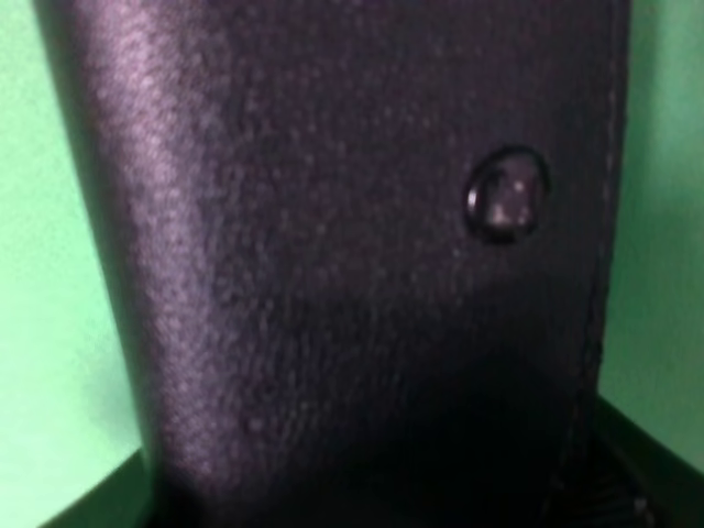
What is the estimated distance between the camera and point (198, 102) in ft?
0.215

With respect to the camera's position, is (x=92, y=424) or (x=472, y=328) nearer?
(x=472, y=328)

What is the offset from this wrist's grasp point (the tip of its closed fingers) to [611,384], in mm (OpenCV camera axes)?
(43, -9, 1)

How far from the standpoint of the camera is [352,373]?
74 millimetres

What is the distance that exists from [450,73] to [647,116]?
2.03 inches

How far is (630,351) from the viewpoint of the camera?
4.79 inches

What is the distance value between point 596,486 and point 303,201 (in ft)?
0.154

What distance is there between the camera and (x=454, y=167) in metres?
0.071

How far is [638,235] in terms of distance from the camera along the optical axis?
113 mm

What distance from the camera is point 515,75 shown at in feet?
0.226

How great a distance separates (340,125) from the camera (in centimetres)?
6.8

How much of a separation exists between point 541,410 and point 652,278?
50 mm

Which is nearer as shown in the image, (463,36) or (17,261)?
(463,36)

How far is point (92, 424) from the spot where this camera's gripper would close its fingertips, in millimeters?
55

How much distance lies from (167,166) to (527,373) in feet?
0.149

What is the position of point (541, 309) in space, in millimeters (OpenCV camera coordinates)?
(21, 5, 76)

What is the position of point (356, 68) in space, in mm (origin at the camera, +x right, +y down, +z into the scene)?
(0, -20, 66)

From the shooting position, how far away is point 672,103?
0.104 m

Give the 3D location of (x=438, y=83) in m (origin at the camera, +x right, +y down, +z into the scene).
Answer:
(0.008, -0.019, 0.068)

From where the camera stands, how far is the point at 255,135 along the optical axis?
2.63 inches

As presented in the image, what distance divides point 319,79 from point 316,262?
0.019m

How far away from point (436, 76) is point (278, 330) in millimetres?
31

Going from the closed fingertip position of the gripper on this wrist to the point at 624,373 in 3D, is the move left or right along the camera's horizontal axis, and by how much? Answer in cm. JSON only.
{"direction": "right", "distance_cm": 4.6}

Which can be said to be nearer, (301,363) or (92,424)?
(301,363)
